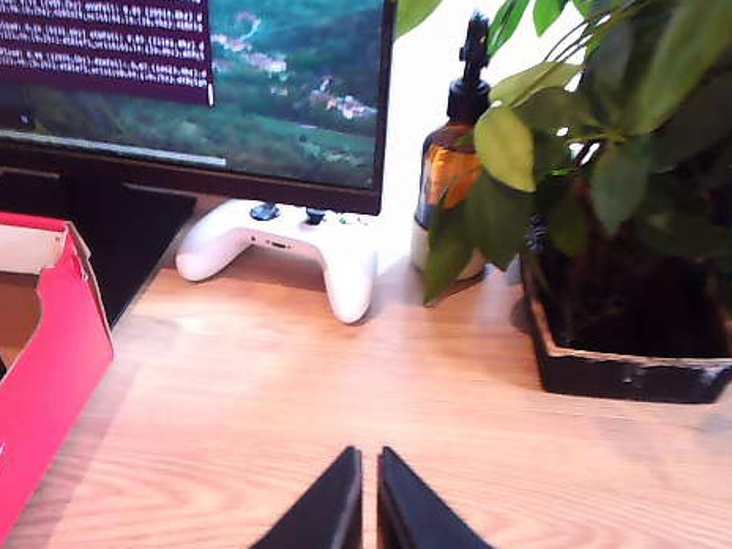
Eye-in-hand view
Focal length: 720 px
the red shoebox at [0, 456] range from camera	362 mm
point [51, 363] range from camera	403 mm
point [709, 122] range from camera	360 mm
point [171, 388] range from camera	473 mm
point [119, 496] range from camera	407 mm
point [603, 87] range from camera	362 mm
